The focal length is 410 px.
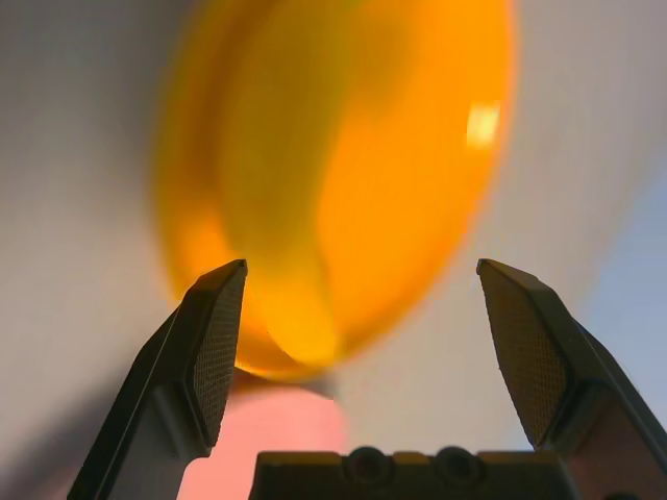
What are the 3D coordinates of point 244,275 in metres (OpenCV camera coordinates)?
(-0.025, 0.008, 0.124)

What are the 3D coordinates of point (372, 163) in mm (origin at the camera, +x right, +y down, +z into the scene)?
(20, -39, 182)

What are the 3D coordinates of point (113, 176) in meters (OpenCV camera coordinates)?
(-0.063, -0.022, 0.120)

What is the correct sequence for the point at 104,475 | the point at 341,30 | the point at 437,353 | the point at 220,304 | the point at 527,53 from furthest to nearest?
the point at 437,353 → the point at 527,53 → the point at 341,30 → the point at 220,304 → the point at 104,475

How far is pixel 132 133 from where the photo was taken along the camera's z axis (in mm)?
119

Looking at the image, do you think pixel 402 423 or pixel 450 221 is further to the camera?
pixel 402 423

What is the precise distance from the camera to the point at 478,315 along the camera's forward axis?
12.90 inches

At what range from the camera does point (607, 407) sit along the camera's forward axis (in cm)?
7.5

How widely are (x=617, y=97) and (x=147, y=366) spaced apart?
39.8 centimetres

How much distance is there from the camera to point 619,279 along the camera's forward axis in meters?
0.55

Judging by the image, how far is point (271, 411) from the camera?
19.8 cm

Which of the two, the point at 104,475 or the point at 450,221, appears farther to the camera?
the point at 450,221

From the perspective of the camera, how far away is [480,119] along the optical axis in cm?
21.3

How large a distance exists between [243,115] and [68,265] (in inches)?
2.79

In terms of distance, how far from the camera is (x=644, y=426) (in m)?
0.07

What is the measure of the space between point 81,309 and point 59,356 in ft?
0.06

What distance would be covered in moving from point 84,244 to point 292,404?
12.7 centimetres

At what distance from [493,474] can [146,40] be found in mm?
129

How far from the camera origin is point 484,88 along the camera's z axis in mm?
201

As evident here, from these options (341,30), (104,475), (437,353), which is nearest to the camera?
(104,475)

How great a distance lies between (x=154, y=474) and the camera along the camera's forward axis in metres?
0.07

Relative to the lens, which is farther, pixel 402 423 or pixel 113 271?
pixel 402 423

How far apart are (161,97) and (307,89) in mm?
50
